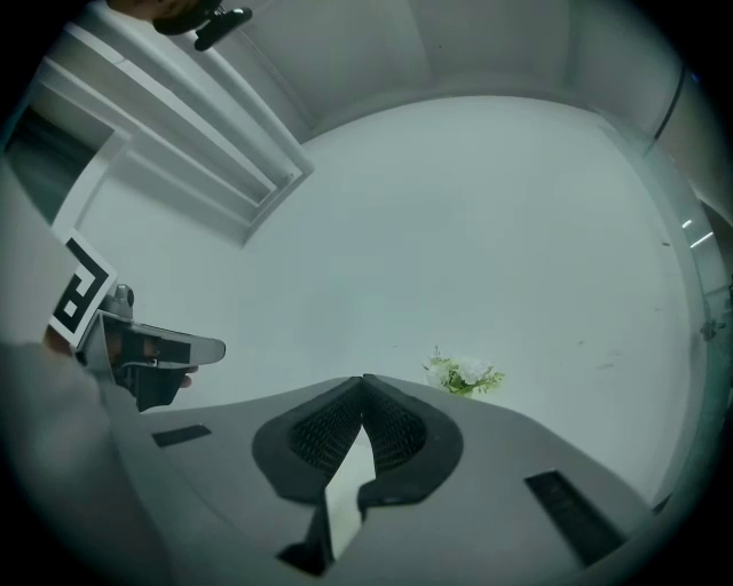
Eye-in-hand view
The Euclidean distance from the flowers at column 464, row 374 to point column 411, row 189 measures sixty-five centimetres.
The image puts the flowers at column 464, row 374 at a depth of twenty-six centimetres.
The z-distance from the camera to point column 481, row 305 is forty-two centimetres.
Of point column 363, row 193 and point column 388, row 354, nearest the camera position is point column 388, row 354.
